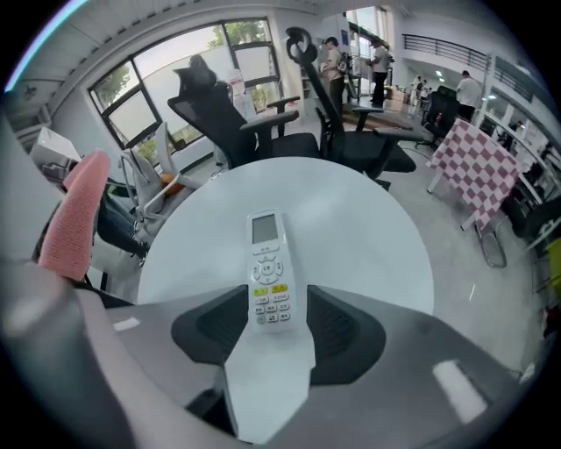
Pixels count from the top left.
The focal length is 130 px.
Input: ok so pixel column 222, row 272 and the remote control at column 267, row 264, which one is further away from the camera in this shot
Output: pixel column 222, row 272
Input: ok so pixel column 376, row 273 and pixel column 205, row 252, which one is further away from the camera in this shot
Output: pixel column 205, row 252
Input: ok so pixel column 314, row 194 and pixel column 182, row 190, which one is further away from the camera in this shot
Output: pixel column 182, row 190
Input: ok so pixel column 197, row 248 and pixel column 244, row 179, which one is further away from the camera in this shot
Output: pixel column 244, row 179
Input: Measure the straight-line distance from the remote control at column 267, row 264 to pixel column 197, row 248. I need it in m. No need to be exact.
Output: 0.14
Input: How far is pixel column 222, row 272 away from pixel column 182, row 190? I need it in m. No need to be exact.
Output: 0.91
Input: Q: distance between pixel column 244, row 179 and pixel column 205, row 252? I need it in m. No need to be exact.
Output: 0.17
